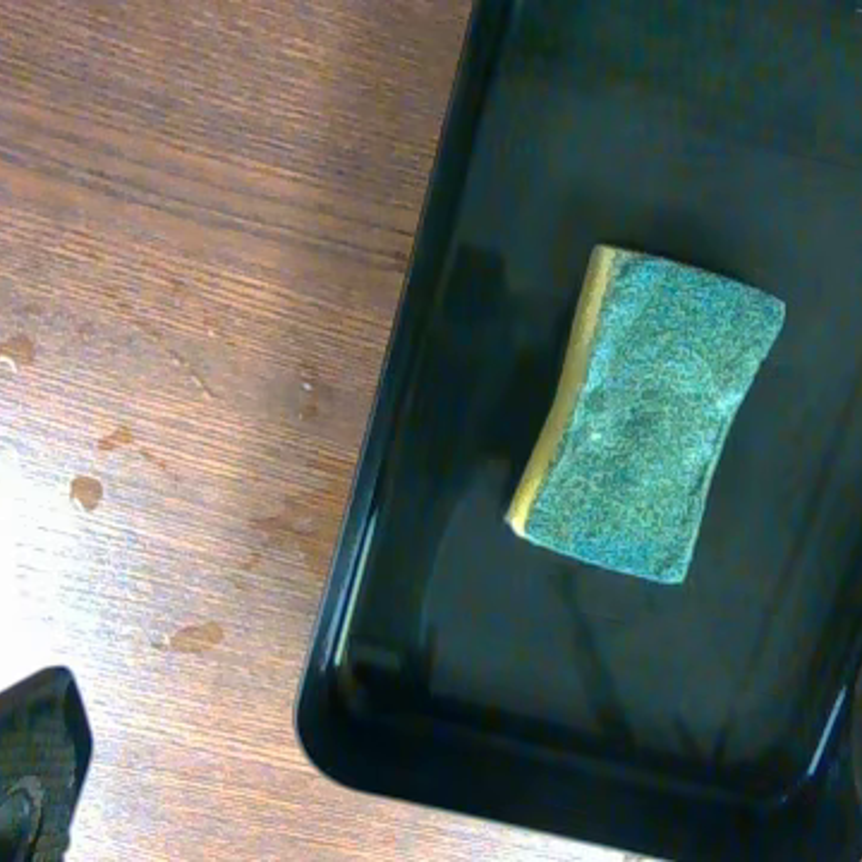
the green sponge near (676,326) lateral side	right
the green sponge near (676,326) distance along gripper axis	14.9 centimeters
